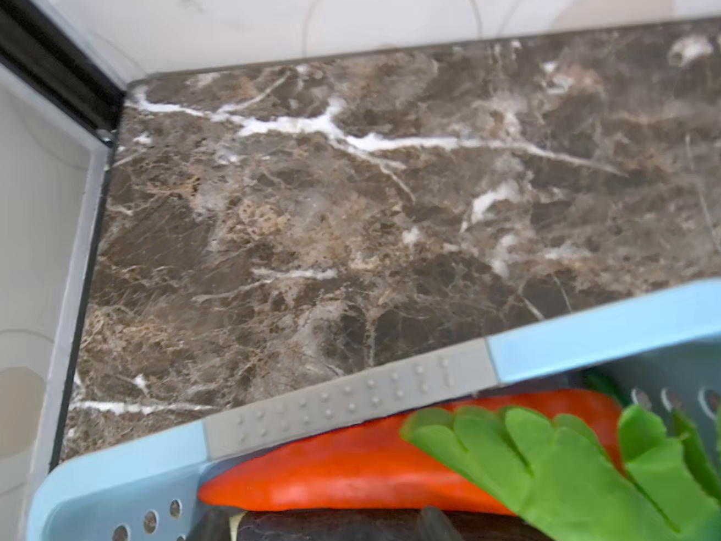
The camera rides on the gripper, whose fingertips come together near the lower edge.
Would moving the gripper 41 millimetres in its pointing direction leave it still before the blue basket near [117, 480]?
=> No.
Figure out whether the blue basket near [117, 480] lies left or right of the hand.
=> Left.
